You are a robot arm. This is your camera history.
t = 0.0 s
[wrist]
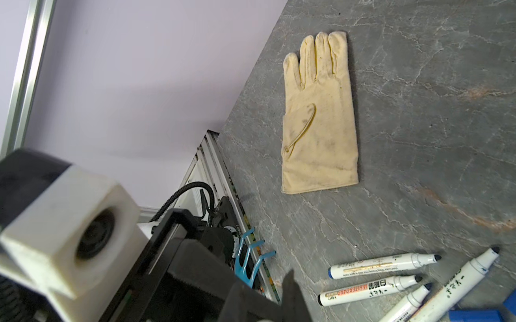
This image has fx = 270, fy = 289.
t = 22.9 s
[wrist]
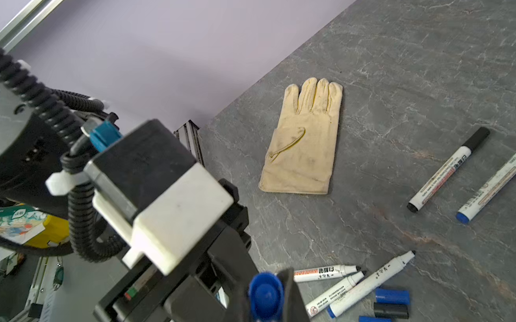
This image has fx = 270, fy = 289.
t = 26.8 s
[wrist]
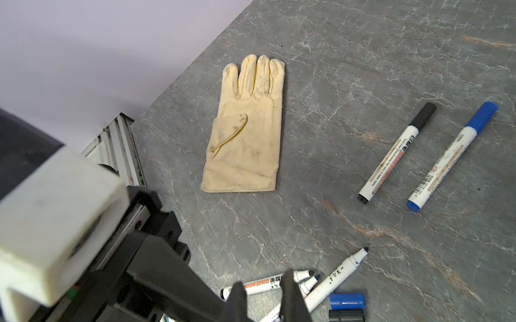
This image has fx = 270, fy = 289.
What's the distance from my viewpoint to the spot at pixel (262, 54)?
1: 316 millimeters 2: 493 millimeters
2
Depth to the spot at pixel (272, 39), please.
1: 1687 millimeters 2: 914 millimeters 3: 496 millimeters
3
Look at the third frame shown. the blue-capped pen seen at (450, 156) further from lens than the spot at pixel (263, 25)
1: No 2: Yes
1
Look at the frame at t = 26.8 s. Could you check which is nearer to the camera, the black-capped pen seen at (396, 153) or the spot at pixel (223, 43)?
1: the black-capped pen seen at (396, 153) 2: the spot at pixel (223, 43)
1
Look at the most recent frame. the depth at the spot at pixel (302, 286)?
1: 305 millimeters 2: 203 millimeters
1
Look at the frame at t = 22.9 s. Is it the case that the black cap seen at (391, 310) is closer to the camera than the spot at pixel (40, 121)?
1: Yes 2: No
2
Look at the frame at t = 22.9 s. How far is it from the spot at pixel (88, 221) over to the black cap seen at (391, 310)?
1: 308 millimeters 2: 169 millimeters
1
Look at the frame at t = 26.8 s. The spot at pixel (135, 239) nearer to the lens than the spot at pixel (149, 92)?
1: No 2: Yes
2
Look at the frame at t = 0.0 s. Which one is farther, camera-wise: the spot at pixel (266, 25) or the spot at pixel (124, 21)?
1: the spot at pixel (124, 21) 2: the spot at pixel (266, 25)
2
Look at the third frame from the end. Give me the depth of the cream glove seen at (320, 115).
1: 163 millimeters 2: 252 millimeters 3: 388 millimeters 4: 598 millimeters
3
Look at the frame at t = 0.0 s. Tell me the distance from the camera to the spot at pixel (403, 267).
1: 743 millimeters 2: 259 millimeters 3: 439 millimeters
2
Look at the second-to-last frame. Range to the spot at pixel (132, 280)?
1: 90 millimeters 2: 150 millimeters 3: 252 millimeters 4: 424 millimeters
2
